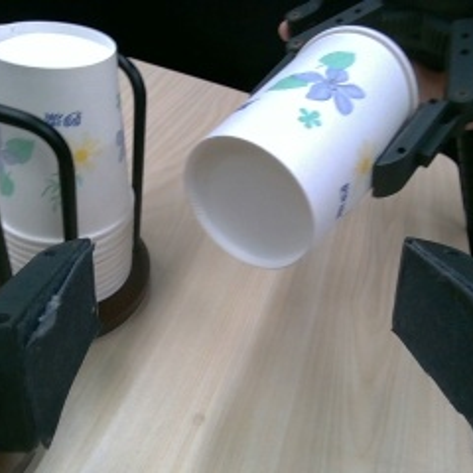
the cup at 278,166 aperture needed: 5.5 cm
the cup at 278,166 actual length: 10.1 cm
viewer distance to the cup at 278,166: 13.4 cm
